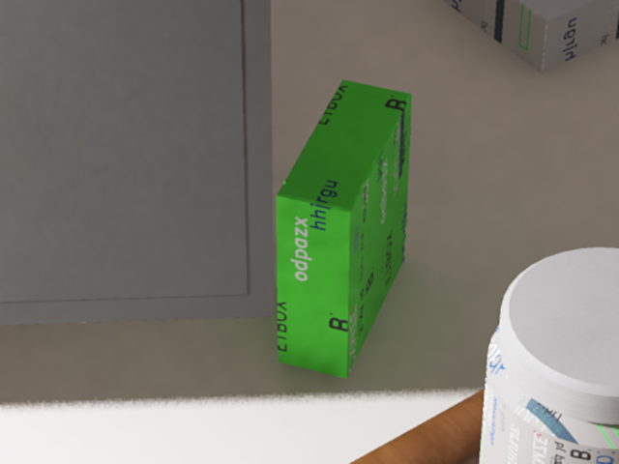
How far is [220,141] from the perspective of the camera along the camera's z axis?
67.4 centimetres

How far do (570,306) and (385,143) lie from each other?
0.179m

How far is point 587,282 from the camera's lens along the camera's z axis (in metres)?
0.631

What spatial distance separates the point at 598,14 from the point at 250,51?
1.128ft

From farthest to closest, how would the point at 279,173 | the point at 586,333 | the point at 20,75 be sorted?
1. the point at 279,173
2. the point at 20,75
3. the point at 586,333

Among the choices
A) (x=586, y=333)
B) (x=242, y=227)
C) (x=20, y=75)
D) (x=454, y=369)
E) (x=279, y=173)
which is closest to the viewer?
(x=586, y=333)

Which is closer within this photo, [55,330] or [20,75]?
[20,75]

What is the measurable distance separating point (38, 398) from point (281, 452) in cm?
9.6

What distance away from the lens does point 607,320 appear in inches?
24.36

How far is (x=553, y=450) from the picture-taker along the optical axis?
61.5cm

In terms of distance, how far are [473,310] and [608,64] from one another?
178 mm

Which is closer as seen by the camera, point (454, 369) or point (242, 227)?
point (242, 227)

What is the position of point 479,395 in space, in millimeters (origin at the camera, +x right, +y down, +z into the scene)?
(61, 59, 771)

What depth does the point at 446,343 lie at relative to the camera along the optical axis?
82.7 cm

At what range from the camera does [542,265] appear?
2.089ft

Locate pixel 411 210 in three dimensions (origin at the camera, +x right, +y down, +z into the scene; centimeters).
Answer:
(4.2, -0.9, 88.8)

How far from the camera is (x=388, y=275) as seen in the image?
0.841 metres

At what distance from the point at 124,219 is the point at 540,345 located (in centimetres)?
15.5

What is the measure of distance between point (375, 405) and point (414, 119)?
0.176 m

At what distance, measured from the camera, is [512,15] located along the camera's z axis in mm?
960

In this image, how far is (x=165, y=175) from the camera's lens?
0.682m

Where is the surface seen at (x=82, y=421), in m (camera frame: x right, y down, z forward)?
(-0.084, 0.070, 0.795)
